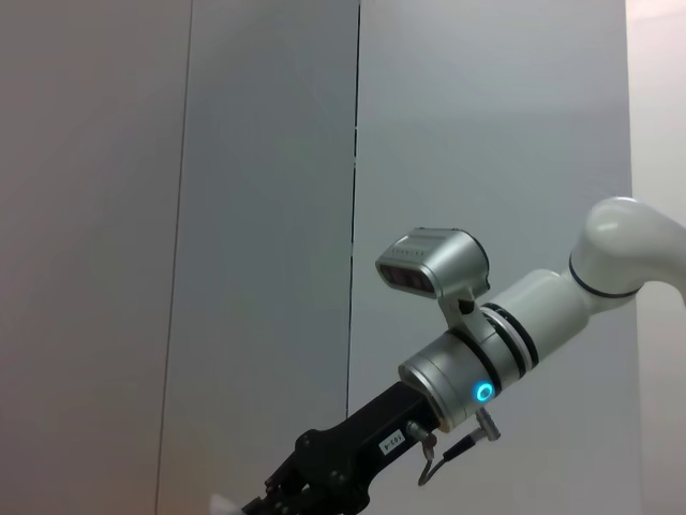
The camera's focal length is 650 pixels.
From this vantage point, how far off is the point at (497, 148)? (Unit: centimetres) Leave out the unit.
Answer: 94.9
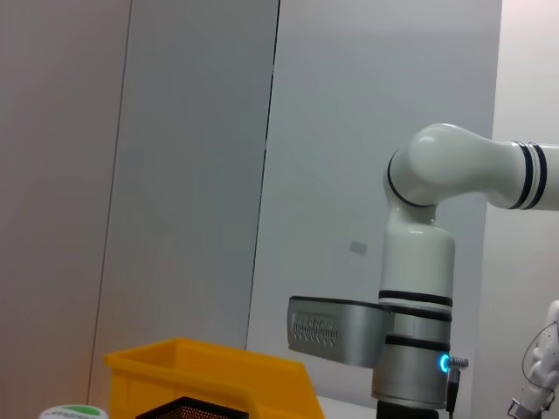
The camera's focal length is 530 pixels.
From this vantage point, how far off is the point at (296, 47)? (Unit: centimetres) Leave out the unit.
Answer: 100.9
